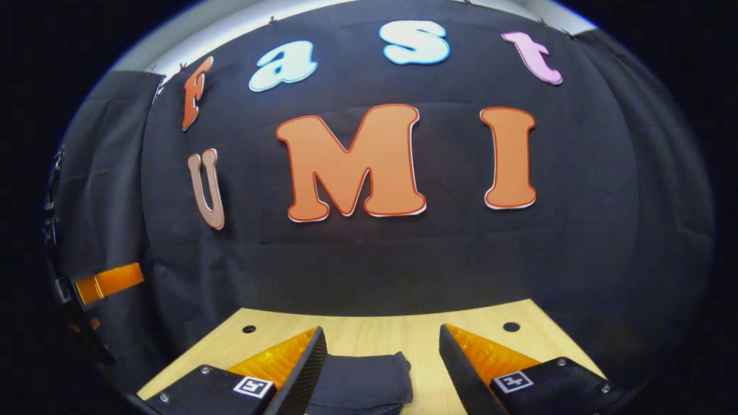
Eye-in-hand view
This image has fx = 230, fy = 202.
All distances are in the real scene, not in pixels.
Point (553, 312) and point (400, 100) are 85.4 cm apart.
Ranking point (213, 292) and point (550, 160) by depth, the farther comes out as point (213, 292).
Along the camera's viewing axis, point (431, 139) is 46.0 cm out.
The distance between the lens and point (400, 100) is 43.1 cm.
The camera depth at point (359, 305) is 59.1 cm.
